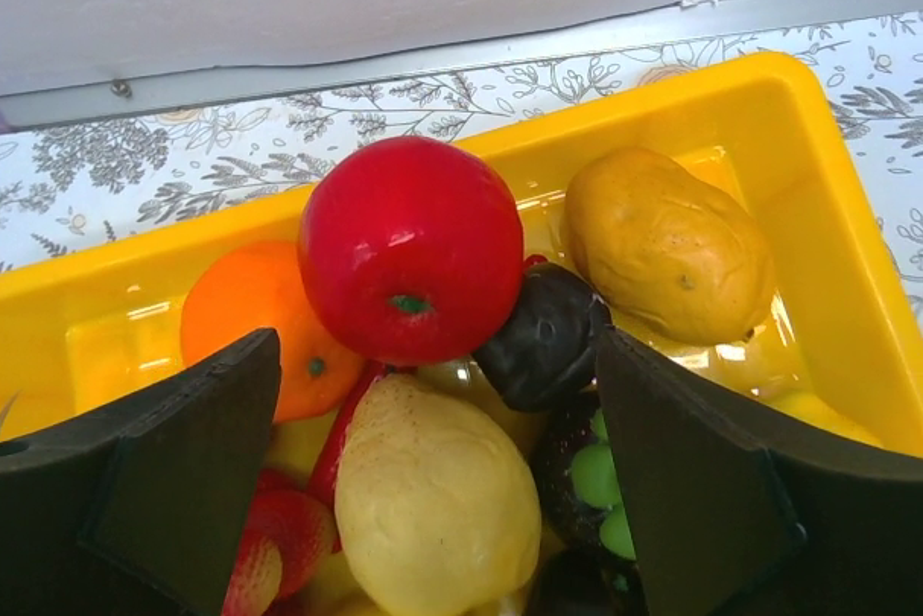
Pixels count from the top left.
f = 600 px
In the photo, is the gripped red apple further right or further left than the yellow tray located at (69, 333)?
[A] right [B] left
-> A
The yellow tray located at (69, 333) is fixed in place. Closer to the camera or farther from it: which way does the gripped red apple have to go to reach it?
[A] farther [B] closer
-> A
